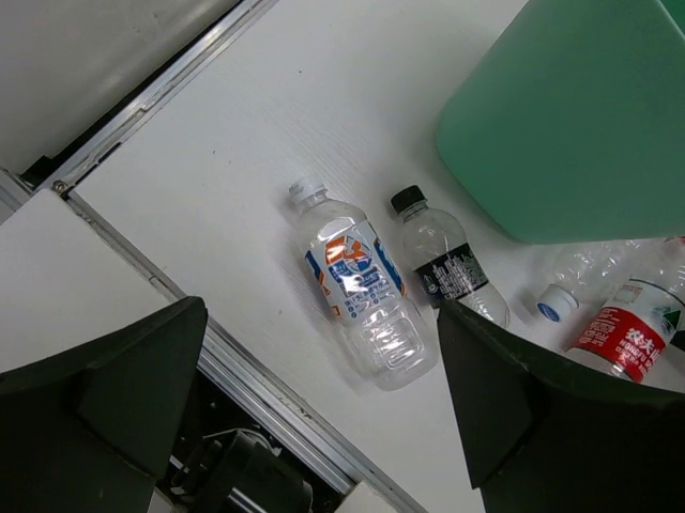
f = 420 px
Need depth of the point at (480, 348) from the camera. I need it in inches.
Looks like 4.1 inches.
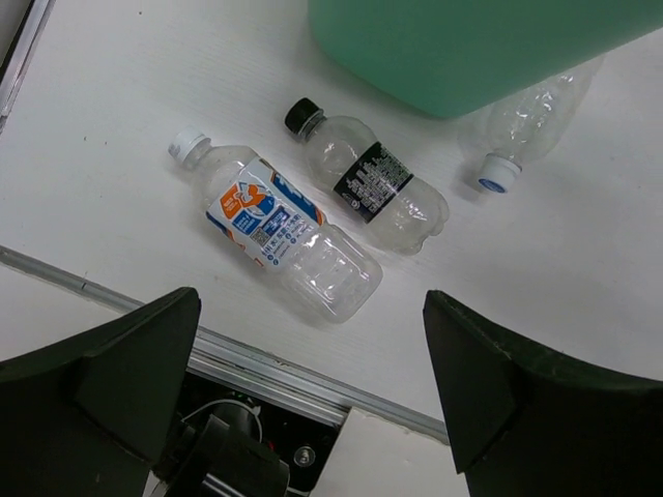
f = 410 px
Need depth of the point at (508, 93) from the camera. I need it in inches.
Looks like 11.0 inches.
